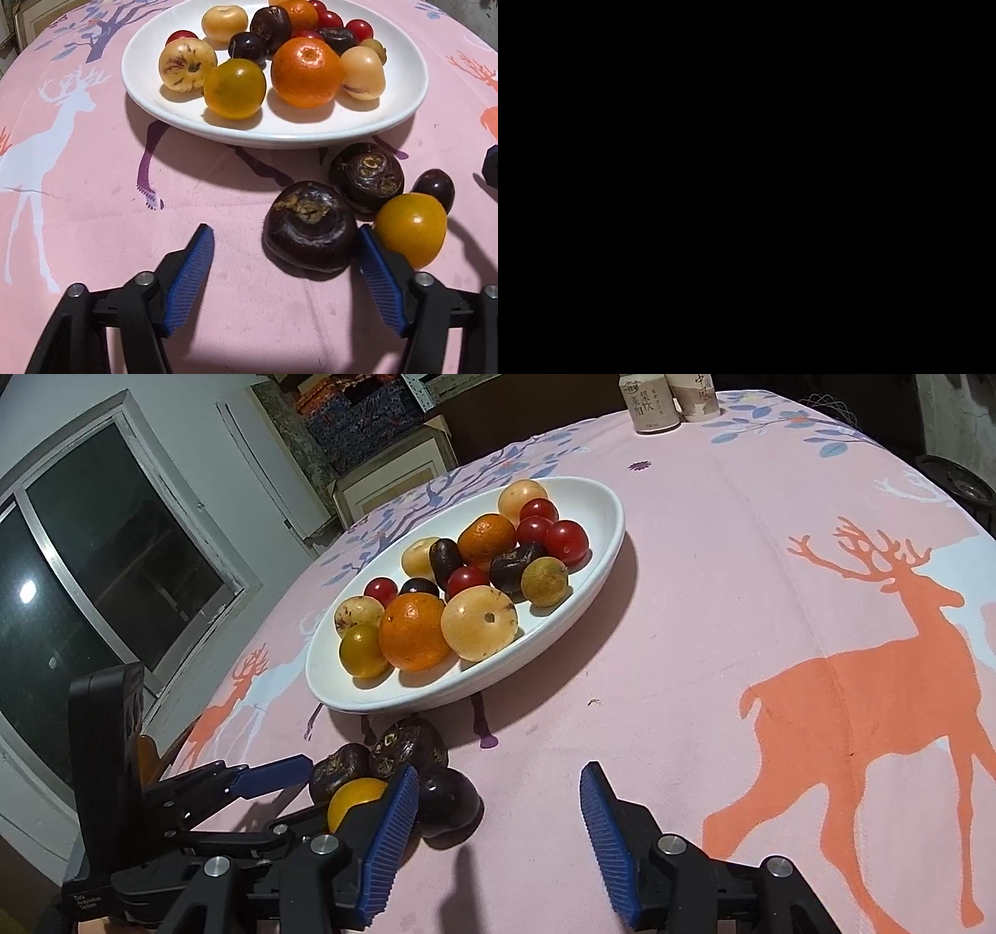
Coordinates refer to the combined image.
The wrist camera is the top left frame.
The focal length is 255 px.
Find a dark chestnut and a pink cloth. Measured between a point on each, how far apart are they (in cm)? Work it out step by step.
Dark chestnut: at (310, 225), depth ≈ 11.0 cm
Pink cloth: at (93, 223), depth ≈ 11.7 cm
Difference across the image ≈ 12.5 cm
Depth difference = 11.7 - 11.0 = 0.7 cm
Straight-line distance = √(difference across the image² + depth difference²) = √(12.5² + 0.7²) = 12.5 cm
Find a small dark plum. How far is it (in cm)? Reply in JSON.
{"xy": [434, 189], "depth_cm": 12.0}
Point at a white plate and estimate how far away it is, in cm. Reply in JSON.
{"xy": [395, 90], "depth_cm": 18.3}
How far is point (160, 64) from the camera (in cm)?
14.8
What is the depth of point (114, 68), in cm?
20.6
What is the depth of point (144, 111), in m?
0.17
